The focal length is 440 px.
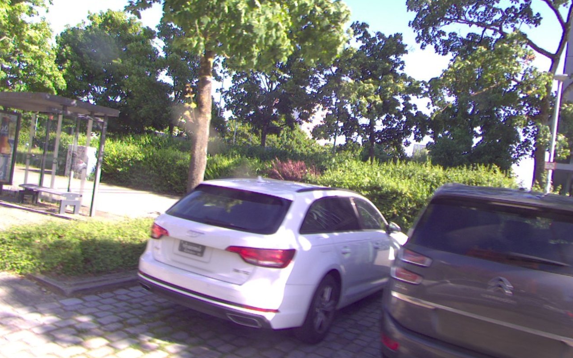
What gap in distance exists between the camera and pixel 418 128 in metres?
19.4

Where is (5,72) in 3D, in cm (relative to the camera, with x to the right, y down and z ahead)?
(-1585, -580, 2524)

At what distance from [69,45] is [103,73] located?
2642 mm

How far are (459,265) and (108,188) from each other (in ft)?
56.9

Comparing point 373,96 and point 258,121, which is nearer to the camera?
point 373,96

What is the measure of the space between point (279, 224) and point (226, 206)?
1.07 meters

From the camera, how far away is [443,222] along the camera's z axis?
321 cm

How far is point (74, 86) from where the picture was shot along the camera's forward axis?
91.2 feet

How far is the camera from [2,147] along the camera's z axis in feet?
38.0

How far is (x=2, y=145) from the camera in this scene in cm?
1157

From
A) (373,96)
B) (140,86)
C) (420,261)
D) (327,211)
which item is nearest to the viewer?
(420,261)

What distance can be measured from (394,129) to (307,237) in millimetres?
18104

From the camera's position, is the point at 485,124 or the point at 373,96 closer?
the point at 373,96

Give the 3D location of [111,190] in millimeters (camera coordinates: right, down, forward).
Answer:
(-6895, 424, 17534)

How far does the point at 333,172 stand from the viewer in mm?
15369

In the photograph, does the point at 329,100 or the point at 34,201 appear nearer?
the point at 34,201

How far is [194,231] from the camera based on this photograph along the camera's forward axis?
3.81 meters

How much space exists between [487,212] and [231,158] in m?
14.6

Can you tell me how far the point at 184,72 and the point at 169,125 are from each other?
350cm

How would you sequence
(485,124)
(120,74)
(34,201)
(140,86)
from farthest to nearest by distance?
(485,124), (120,74), (140,86), (34,201)

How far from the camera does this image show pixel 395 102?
1685 cm

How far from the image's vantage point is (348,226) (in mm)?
4623

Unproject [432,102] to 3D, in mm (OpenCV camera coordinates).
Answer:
(4895, -2444, 14604)
